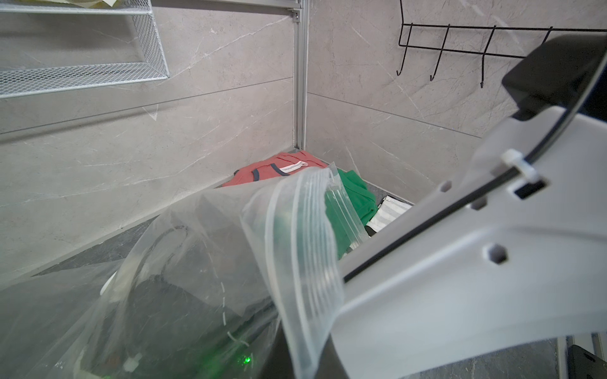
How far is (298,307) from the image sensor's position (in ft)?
0.256

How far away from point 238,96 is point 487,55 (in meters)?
0.584

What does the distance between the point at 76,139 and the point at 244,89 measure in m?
0.380

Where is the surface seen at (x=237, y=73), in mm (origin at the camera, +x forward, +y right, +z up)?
(582, -179, 279)

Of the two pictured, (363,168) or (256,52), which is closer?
(256,52)

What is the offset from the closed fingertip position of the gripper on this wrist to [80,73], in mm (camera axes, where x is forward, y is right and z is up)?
(225, -339, 206)

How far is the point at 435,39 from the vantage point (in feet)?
1.545

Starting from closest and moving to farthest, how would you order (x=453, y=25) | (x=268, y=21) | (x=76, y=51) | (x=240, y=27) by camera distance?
1. (x=76, y=51)
2. (x=453, y=25)
3. (x=240, y=27)
4. (x=268, y=21)

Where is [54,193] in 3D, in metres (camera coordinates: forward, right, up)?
(0.392, -0.462, -0.020)

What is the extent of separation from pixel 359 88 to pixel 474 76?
268 millimetres

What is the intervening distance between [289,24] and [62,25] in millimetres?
518

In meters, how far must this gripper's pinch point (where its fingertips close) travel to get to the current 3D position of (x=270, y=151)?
0.721

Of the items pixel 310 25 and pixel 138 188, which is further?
pixel 310 25

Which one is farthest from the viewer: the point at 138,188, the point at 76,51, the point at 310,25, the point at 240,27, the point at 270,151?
the point at 270,151

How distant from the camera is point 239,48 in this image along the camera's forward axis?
0.560m

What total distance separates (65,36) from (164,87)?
150 millimetres

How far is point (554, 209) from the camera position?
0.210 feet

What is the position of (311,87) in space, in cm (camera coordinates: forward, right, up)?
(72.6, 2.9, 30.3)

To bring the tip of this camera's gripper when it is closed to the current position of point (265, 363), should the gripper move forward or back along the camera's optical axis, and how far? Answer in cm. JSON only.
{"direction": "back", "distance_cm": 3.5}

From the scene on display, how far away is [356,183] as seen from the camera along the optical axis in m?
0.635

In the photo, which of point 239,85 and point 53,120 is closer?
point 53,120

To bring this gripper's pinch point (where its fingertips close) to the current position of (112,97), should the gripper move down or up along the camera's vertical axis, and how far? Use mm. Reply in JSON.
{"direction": "up", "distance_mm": 203}

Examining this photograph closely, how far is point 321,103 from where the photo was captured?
0.725 m

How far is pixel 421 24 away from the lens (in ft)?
1.553

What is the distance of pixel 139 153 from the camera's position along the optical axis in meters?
0.474

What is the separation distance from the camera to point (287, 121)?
80.2cm

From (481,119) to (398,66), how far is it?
0.224 m
